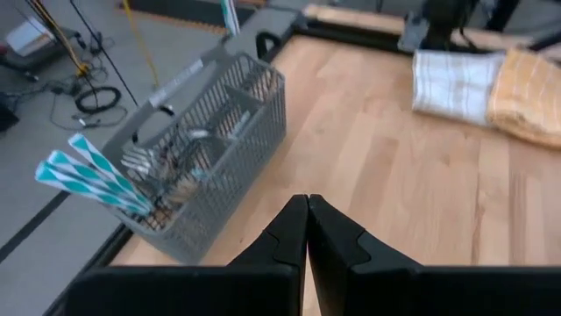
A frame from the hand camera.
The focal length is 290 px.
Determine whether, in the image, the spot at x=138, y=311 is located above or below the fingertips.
below
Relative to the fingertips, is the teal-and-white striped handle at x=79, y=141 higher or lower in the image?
higher
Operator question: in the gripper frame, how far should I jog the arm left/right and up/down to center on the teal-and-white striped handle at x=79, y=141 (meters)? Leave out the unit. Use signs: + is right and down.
(-0.207, 0.020)
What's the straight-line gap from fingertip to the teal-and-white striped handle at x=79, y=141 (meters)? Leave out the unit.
0.265
